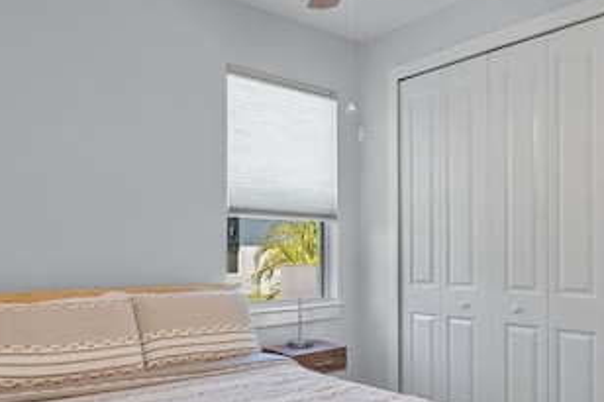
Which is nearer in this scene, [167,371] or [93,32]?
[167,371]

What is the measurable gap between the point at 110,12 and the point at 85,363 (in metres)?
1.86

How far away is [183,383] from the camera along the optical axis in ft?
7.64

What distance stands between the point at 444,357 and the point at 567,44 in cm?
198

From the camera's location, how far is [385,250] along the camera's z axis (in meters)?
3.84

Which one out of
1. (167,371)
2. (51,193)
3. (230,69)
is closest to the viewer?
(167,371)

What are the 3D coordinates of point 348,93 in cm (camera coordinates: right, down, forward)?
(36, -77, 414)

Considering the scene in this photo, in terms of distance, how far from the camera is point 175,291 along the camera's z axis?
3128 mm

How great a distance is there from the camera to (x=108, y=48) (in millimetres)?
3183

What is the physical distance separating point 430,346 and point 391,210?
965mm

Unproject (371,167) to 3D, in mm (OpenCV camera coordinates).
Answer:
(527, -227, 4020)

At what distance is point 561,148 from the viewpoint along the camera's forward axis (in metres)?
2.81

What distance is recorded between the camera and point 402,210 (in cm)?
375

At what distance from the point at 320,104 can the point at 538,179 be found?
1694 mm

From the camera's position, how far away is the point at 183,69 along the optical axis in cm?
341

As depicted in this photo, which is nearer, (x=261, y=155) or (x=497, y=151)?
(x=497, y=151)

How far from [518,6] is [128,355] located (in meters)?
2.73

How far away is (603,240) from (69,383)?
2514 mm

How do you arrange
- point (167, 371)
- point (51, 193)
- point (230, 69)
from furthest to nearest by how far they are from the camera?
point (230, 69) → point (51, 193) → point (167, 371)

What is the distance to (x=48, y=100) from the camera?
9.76 ft

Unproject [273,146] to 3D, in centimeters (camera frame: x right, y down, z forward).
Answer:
(-16, -34, 377)

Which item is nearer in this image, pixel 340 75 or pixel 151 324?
pixel 151 324

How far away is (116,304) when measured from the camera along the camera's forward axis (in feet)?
8.54
